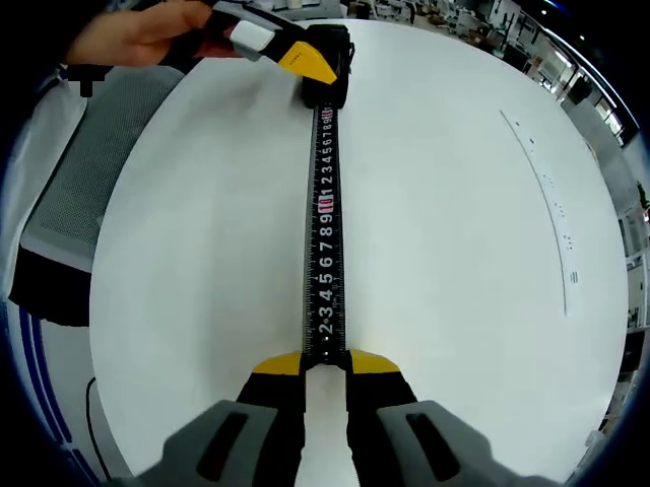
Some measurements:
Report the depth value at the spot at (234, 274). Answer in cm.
14.5 cm
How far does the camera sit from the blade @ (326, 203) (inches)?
5.5 in
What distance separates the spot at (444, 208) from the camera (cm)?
15.4 cm
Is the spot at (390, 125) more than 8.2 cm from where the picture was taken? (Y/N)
Y
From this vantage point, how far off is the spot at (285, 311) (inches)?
5.4 in
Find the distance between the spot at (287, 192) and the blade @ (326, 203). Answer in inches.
1.6 in
